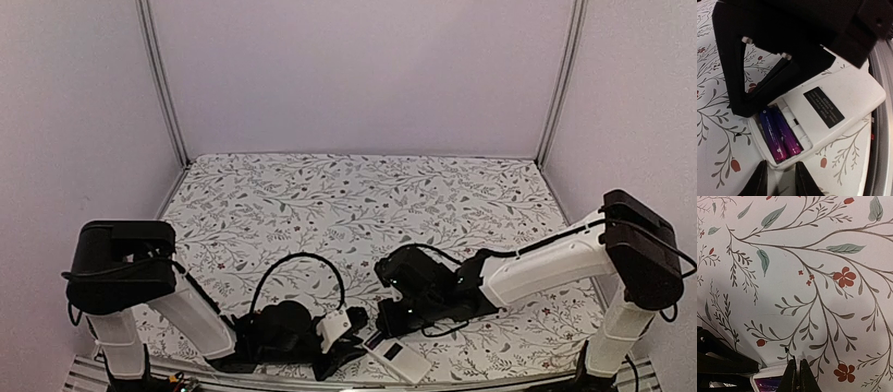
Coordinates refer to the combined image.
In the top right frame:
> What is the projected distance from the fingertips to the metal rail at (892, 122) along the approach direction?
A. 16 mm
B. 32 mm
B
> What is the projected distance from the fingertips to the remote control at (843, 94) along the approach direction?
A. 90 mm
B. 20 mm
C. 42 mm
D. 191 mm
C
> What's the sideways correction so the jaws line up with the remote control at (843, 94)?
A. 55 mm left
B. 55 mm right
B
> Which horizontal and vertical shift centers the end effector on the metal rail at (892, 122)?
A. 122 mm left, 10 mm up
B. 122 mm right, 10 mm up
B
